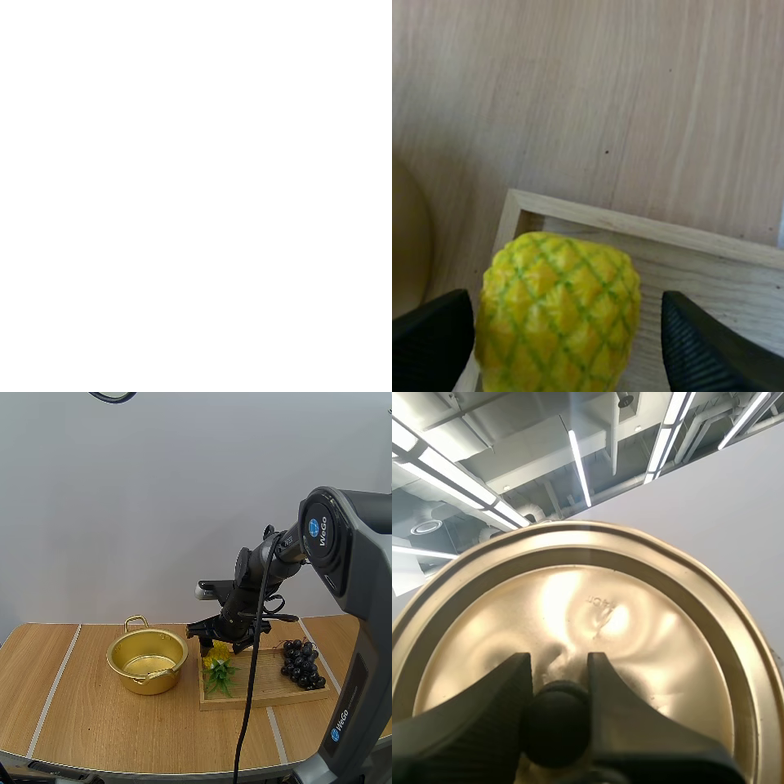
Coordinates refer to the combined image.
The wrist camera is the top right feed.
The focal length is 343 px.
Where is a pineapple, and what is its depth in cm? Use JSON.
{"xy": [557, 316], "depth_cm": 10.1}
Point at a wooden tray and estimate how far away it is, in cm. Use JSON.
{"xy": [672, 235], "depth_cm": 14.2}
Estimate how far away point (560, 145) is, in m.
0.178
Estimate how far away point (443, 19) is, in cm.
19.5
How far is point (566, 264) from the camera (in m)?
0.107
